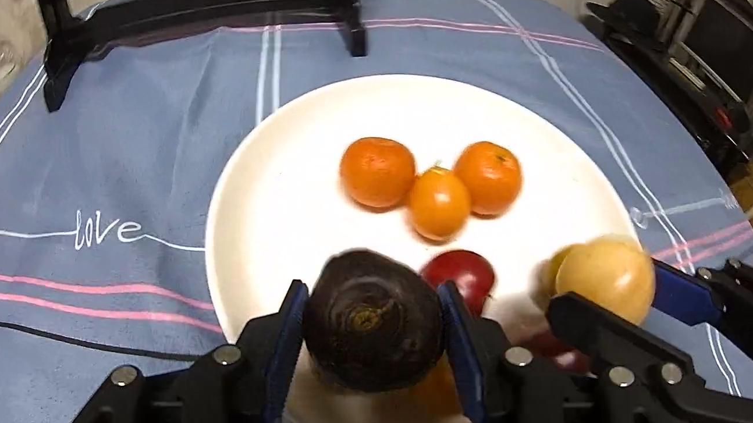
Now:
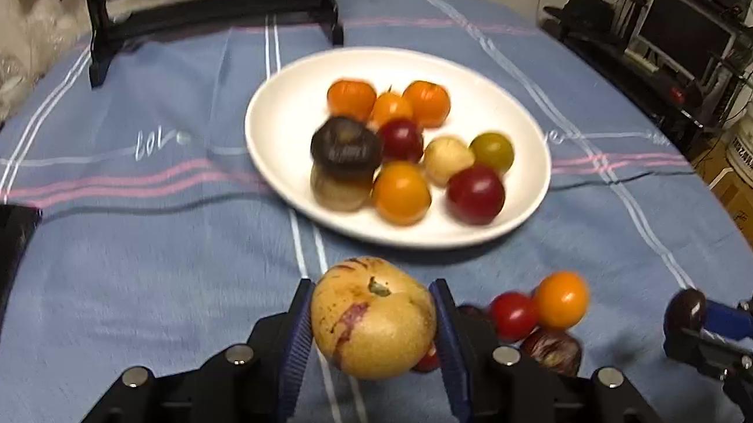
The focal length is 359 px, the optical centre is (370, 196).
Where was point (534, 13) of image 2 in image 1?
[575, 7]
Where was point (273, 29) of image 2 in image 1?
[274, 30]
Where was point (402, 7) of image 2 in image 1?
[442, 2]
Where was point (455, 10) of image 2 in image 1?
[506, 12]
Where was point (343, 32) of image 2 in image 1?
[366, 36]
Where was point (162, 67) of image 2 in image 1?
[125, 89]
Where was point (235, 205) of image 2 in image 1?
hidden
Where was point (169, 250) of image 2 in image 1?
hidden
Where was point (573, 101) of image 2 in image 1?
[651, 154]
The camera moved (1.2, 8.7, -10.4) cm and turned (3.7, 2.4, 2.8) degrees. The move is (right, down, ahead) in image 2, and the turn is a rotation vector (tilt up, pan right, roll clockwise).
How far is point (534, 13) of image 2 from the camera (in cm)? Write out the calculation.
Same point in image 1: (575, 7)
Lens distortion: too large to triangulate
Estimated depth: about 120.8 cm
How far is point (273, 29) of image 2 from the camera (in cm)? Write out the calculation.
Same point in image 1: (274, 30)
Lens distortion: too large to triangulate
Estimated depth: about 47.3 cm
